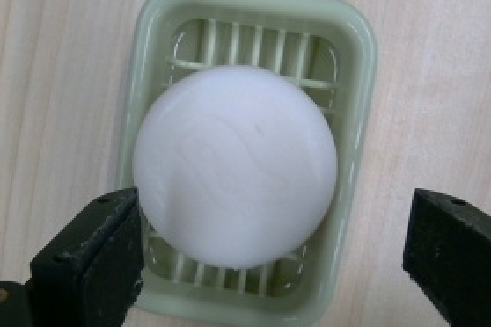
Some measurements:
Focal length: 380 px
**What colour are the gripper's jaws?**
Black

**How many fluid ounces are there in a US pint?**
16 fluid ounces

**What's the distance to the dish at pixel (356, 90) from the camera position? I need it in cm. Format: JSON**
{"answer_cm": 13.1}

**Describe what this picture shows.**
A round white bar of soap rests in a pale green slatted soap dish on a light wooden surface, between the two black jaws of a gripper.

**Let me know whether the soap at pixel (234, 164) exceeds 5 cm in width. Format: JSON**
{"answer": true}

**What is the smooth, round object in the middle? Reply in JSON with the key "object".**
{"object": "bar of soap"}

